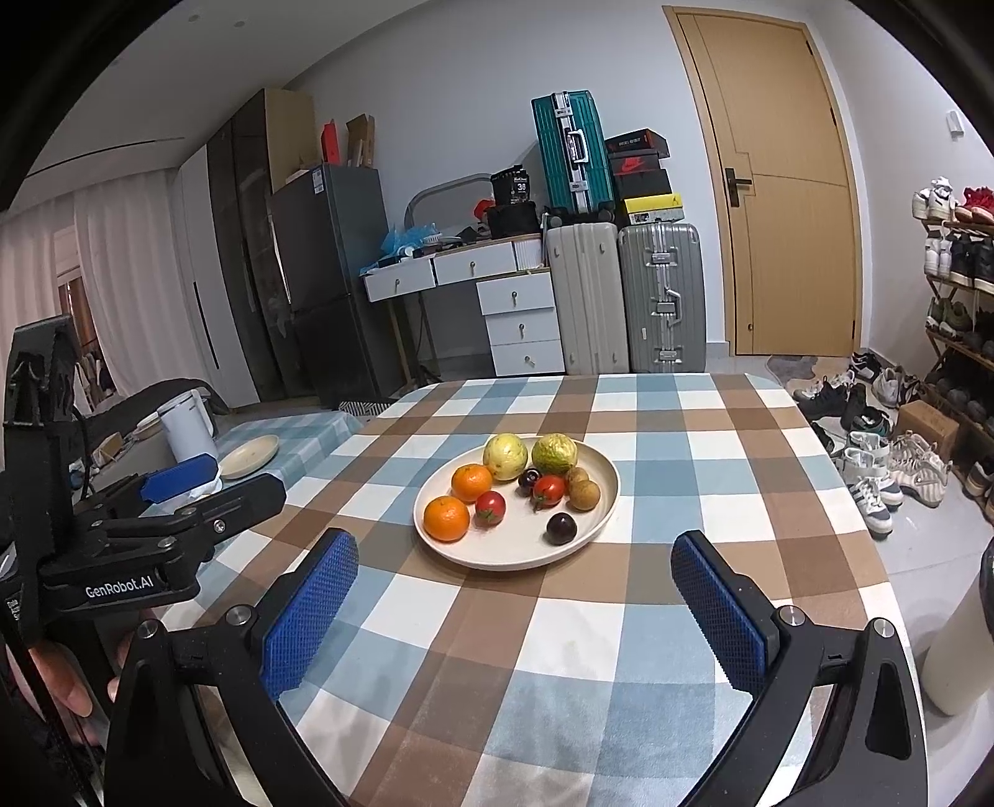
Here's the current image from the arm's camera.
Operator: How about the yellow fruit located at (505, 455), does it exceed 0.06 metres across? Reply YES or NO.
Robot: NO
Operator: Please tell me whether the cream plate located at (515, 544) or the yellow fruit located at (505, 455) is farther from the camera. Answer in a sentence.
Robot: The yellow fruit is farther.
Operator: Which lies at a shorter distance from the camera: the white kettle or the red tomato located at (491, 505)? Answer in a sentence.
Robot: I'd say the red tomato.
